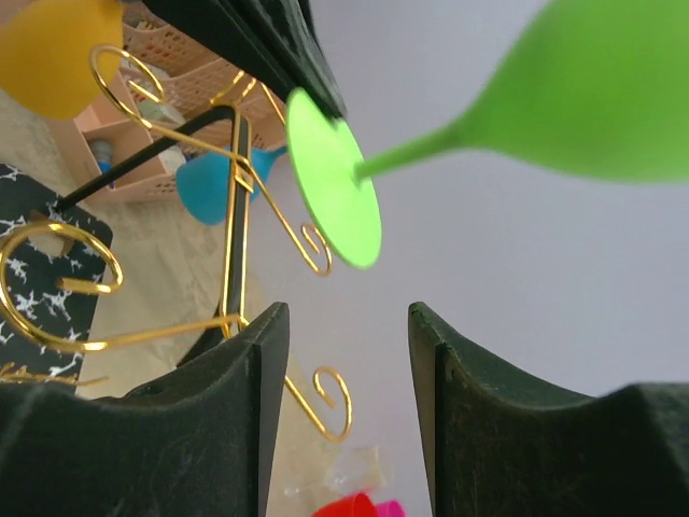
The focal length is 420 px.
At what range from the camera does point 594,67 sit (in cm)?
11.4

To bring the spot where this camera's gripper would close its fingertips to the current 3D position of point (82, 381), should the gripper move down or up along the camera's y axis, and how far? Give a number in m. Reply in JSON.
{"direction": "down", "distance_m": 0.109}

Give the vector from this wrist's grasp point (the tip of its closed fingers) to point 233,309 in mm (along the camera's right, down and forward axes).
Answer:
(-72, 12, 112)

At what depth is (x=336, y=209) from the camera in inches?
5.97

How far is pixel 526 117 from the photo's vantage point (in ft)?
0.42

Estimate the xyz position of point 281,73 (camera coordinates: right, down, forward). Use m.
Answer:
(-0.026, -0.071, 0.156)

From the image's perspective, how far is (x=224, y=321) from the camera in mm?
252

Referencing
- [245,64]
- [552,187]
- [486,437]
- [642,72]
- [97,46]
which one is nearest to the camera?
[486,437]

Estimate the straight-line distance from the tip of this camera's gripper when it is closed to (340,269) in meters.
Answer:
0.67

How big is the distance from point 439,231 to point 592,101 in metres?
0.65

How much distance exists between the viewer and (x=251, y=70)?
156 mm

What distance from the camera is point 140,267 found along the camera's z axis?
58.3cm

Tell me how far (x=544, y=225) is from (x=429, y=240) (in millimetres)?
197

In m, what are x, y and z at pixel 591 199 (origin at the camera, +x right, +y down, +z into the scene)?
(0.398, -0.107, 0.696)

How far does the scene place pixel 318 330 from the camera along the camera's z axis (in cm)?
85.7

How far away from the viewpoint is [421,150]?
0.15 m

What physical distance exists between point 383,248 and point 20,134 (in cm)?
55.6

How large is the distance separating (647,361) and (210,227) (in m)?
0.81

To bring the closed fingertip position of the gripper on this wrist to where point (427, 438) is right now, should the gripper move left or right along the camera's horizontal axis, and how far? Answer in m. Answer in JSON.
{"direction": "right", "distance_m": 0.022}

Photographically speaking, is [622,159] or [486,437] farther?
[622,159]

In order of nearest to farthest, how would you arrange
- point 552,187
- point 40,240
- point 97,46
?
point 97,46, point 40,240, point 552,187

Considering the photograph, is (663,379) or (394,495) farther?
(394,495)

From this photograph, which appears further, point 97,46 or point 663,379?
point 663,379

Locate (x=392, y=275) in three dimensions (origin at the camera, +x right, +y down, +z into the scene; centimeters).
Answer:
(7.7, 2.1, 80.1)

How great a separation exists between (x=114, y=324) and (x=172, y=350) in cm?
9.2

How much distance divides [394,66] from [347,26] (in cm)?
11.0

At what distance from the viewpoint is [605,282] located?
0.72 metres
